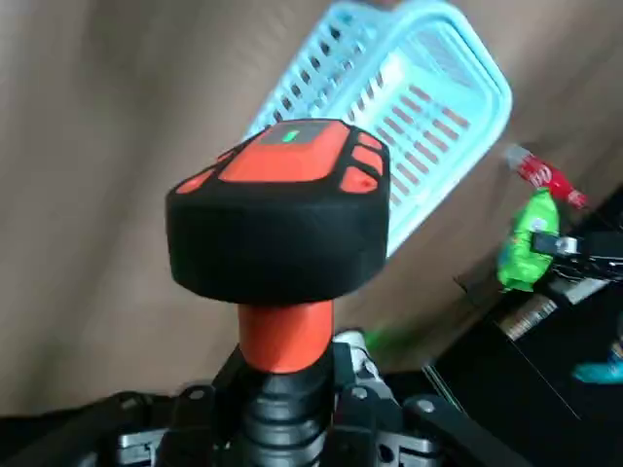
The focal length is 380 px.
Compute the norm of the vector from pixel (111, 433) to pixel (459, 317).
A: 1.401 metres
B: 2.303 metres
A
Estimate depth: pixel (461, 407).
A: 3.091 metres
B: 0.677 metres
C: 6.604 metres
D: 1.447 metres
D
How much farther from the viewer is pixel (578, 372) than pixel (447, 199)?
A: 0.078 metres
B: 0.269 metres
C: 0.145 metres
D: 0.501 metres
C
What is the depth value of pixel (348, 118)?
A: 1.215 metres
B: 0.581 metres
B
How far from the camera would you say pixel (485, 247) is?
A: 0.489 metres
B: 1.063 metres
B
Which is the more distant of pixel (459, 317) and pixel (111, 433)?
A: pixel (459, 317)
B: pixel (111, 433)
A
Estimate the distance that separates pixel (485, 247) and pixel (461, 407).
A: 0.360 metres
B: 0.739 metres
B
